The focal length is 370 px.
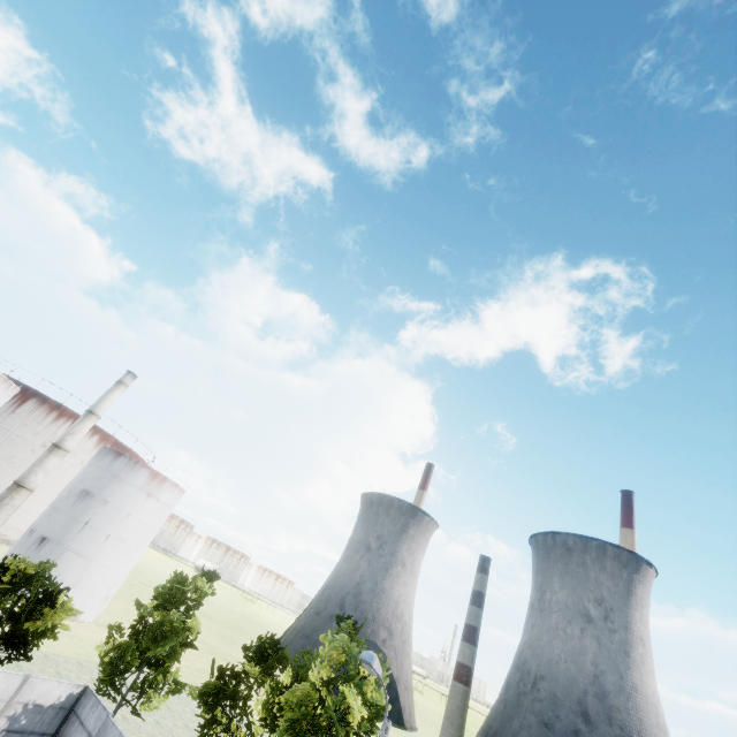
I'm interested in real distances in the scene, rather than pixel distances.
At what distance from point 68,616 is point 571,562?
84.8 meters

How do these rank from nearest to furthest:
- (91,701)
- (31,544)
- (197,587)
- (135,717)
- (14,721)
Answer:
(14,721) < (91,701) < (197,587) < (135,717) < (31,544)

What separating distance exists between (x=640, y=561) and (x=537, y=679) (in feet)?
101

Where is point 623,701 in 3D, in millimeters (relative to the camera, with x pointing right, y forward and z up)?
(41661, 60188, -54451)

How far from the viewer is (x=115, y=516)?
45.6 m

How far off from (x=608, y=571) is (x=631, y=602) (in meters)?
5.93

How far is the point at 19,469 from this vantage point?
6575 cm

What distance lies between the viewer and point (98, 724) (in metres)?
16.7

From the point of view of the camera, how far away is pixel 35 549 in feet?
137

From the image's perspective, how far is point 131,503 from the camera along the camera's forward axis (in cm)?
4691

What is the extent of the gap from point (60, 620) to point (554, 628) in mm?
81168

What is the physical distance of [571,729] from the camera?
5822 centimetres

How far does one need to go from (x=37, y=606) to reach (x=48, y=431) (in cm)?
6637

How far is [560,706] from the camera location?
6103 cm

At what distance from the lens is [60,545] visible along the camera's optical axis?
139ft

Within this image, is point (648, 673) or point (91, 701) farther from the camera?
point (648, 673)

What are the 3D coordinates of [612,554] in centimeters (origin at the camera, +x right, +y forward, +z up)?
(4891, 7400, -3735)

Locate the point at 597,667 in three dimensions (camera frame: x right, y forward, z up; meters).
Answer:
(39.45, 63.59, -51.57)

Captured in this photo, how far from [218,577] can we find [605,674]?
74359mm

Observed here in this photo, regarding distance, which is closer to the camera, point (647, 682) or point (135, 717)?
point (135, 717)

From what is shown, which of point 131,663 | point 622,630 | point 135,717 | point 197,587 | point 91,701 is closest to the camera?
point 91,701

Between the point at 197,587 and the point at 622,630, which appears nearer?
the point at 197,587

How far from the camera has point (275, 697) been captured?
19.2 meters
